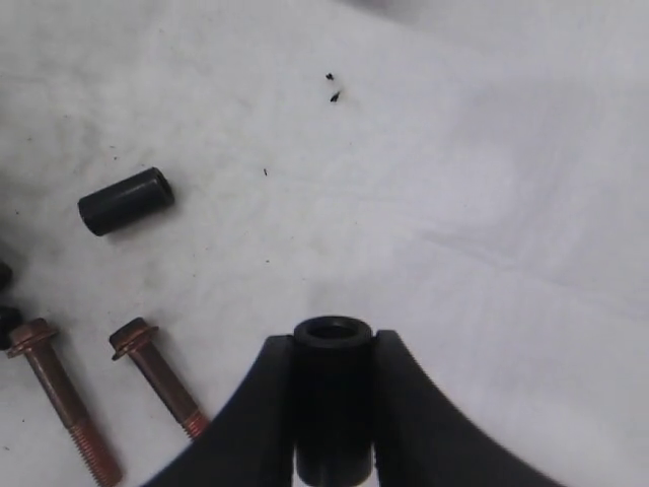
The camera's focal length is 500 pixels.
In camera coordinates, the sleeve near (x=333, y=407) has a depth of 10.3 cm.
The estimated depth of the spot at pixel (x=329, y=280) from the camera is 21.1 cm.
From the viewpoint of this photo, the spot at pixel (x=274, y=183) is 21.4 cm away.
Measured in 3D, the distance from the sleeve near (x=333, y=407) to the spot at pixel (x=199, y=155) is 14.3 cm.
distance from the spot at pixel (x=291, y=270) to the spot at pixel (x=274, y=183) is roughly 3.8 cm
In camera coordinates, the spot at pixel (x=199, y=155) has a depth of 21.5 cm.
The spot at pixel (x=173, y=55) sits 21.8 cm from the camera.
